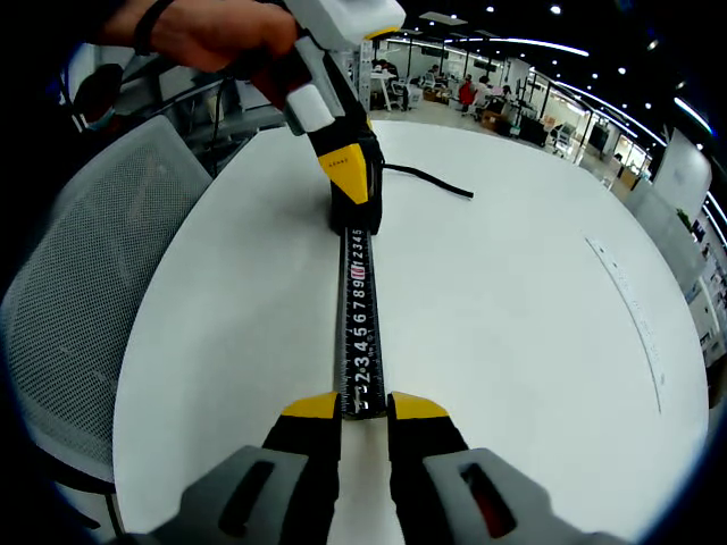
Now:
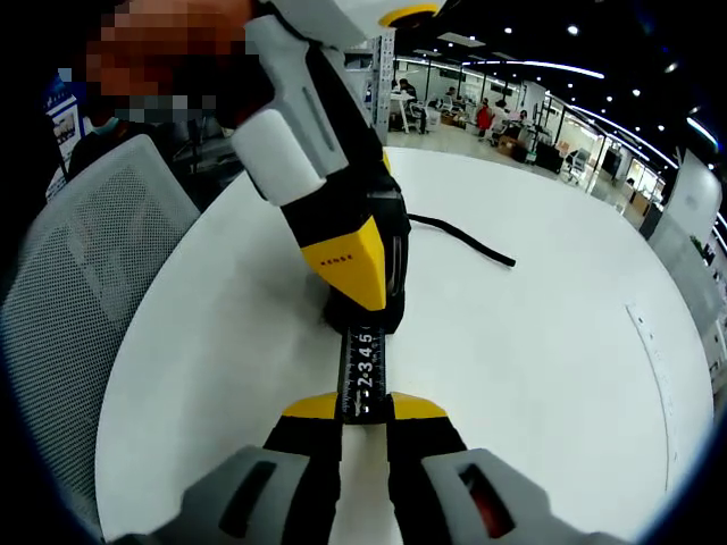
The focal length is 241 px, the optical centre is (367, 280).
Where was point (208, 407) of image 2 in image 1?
[239, 295]
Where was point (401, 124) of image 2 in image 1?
[383, 102]
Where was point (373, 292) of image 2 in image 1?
[361, 187]
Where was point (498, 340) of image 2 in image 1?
[459, 241]
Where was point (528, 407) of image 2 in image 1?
[490, 286]
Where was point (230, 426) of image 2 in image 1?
[257, 304]
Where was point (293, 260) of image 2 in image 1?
[300, 198]
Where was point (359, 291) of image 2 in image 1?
[353, 186]
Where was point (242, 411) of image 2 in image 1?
[268, 292]
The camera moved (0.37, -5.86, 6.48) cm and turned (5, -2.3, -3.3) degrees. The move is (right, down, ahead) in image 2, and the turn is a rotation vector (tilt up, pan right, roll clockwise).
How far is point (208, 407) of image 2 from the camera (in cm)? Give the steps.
Same point in image 1: (239, 295)
Lens distortion: too large to triangulate
Depth ≈ 11.2 cm
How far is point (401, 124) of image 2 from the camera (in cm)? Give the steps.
Same point in image 1: (383, 102)
Lens distortion: too large to triangulate
Depth ≈ 364.2 cm
